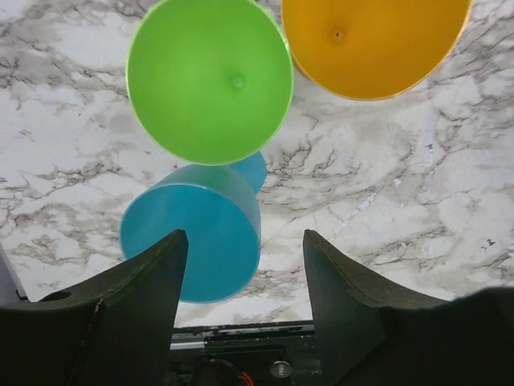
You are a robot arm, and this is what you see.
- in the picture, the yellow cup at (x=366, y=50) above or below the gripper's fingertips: Above.
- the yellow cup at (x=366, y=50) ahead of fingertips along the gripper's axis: 13.1 centimeters.
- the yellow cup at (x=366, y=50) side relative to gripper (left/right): Right.
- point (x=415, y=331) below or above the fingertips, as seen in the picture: Below.
